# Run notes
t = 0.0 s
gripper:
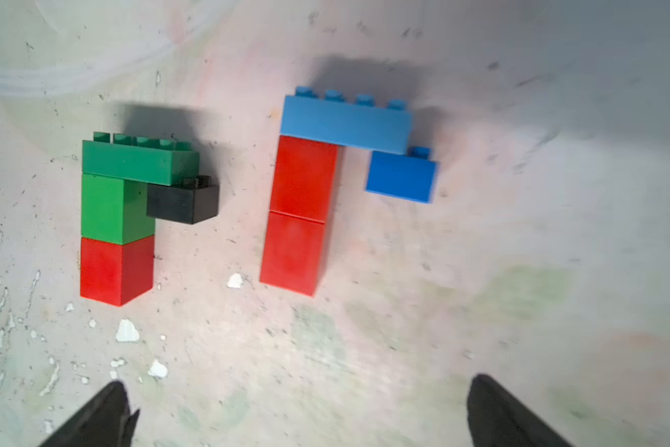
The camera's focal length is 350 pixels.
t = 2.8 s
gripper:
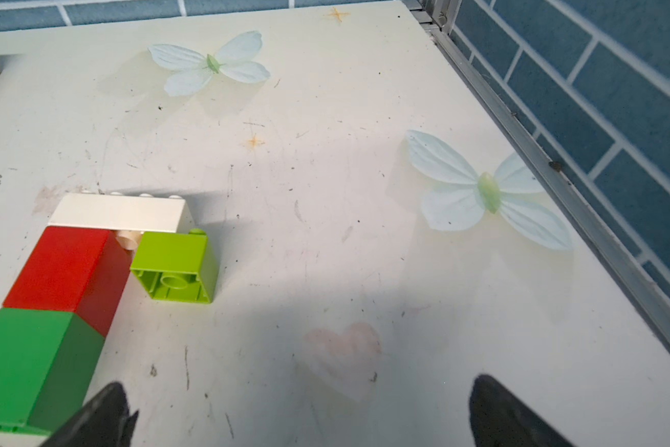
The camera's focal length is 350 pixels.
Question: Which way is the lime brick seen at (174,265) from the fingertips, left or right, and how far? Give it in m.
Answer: 0.054 m left

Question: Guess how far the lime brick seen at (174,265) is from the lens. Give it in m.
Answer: 0.158 m

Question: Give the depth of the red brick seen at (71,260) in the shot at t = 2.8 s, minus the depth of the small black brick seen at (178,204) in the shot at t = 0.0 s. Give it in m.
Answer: -0.049 m

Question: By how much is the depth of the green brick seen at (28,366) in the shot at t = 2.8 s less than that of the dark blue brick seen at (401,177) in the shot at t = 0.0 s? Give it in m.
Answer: 0.037 m

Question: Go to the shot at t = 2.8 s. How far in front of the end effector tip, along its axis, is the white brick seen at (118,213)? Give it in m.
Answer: 0.091 m

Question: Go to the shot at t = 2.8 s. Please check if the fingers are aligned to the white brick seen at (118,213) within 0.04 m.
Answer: no

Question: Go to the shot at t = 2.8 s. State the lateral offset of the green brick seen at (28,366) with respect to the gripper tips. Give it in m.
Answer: 0.102 m left

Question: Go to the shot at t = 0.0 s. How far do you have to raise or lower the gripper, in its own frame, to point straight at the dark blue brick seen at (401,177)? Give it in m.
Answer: 0.019 m up

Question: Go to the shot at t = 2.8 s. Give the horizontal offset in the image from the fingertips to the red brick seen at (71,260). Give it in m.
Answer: 0.102 m left

